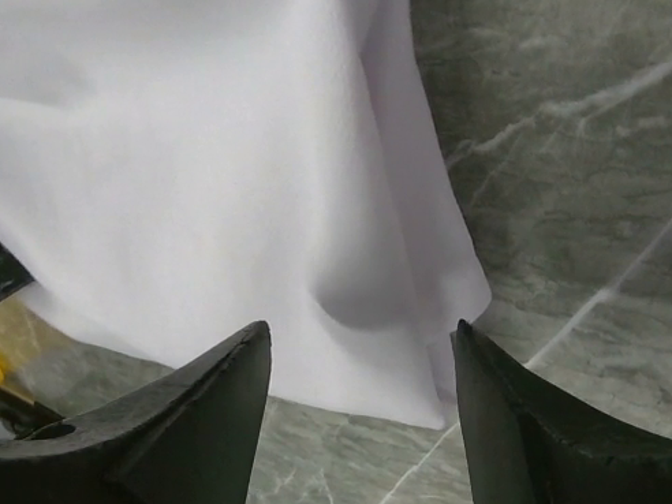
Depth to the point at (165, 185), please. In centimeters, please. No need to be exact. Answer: 19 centimeters
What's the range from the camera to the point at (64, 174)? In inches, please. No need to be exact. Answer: 8 inches
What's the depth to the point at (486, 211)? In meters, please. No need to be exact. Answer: 0.15 meters
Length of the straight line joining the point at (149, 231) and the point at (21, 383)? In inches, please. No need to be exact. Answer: 17 inches
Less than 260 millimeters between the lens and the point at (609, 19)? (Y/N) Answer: Y
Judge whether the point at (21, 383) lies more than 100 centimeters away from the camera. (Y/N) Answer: N
